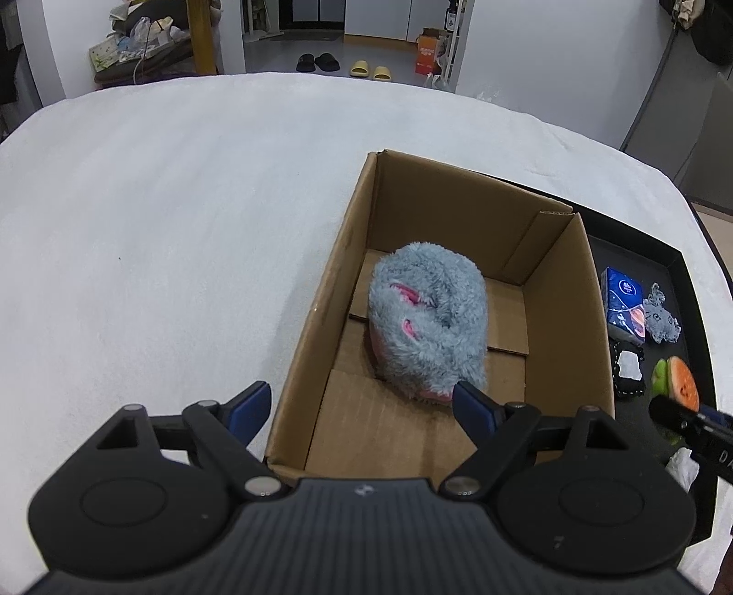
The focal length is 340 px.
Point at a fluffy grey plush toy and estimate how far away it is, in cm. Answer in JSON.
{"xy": [429, 315], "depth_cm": 18.1}
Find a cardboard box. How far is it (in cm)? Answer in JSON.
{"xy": [342, 422], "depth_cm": 19.2}
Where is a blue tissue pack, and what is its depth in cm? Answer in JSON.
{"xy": [622, 294], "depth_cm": 25.2}
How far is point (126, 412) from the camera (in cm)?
8.0
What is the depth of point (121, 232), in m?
0.288
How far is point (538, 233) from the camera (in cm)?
21.2
